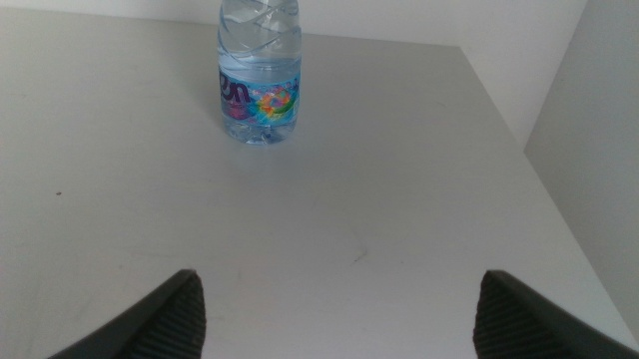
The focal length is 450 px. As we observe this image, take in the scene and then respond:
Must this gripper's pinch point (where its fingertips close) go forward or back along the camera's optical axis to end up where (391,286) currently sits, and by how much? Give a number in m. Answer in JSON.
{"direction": "forward", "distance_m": 0.154}

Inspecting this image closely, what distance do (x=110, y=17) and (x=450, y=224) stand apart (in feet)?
1.64

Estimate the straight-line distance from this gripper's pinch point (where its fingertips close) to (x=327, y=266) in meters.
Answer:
0.16

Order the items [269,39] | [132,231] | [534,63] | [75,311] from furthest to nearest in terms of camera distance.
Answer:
1. [534,63]
2. [269,39]
3. [132,231]
4. [75,311]

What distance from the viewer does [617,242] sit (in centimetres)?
47.4

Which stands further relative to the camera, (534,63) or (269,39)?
(534,63)

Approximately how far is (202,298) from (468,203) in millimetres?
272

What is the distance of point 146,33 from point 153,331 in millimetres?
535

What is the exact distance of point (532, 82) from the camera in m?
0.63

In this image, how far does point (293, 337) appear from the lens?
23.8 centimetres

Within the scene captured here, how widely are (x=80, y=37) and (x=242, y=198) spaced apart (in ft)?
1.12

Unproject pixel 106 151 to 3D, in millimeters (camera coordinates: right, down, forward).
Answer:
(-162, -24, 355)

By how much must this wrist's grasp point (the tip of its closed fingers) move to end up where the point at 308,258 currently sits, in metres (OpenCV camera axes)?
(-0.011, 0.017, 0.166)

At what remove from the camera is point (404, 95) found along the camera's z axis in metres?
0.48

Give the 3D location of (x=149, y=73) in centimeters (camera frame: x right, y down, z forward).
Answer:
(-16.8, -11.1, 46.5)

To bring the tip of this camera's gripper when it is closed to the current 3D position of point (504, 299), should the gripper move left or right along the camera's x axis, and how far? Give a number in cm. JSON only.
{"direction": "right", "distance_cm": 3.5}

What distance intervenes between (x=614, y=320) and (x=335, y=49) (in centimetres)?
41.4

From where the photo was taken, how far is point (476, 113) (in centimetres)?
46.7

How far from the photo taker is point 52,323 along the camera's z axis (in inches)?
9.17

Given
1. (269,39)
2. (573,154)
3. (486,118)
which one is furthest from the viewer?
(573,154)

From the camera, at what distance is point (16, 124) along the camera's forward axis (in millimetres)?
372

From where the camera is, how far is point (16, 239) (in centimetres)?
27.5

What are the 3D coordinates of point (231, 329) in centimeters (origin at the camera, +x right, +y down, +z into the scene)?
(-4.3, 7.8, 23.9)

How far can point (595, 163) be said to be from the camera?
0.52 meters

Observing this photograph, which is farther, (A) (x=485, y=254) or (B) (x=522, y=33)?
(B) (x=522, y=33)

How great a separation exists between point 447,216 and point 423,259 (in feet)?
0.17

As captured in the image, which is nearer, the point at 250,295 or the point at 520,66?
the point at 250,295
